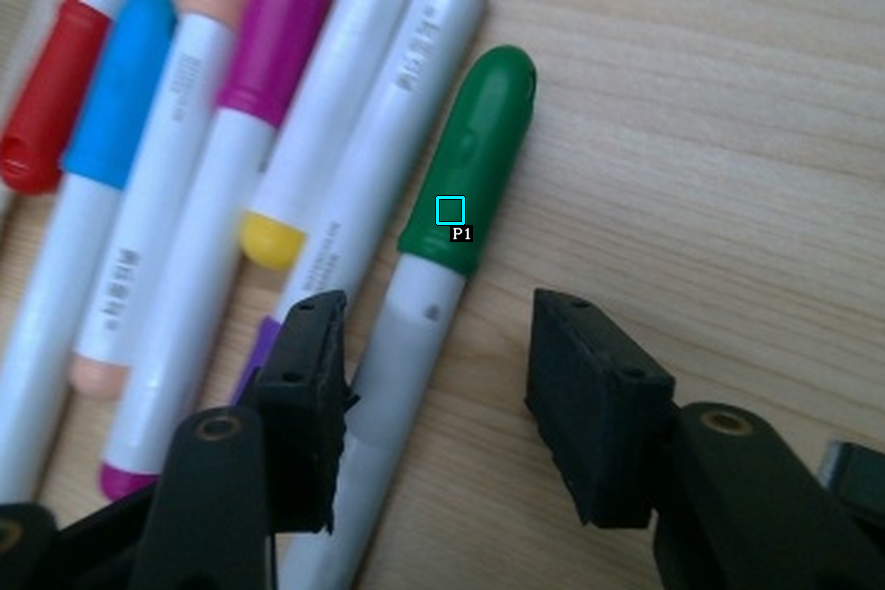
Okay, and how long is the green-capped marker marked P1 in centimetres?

4.6cm.

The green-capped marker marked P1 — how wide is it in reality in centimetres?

1.6cm.

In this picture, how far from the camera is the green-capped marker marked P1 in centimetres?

10.6cm.

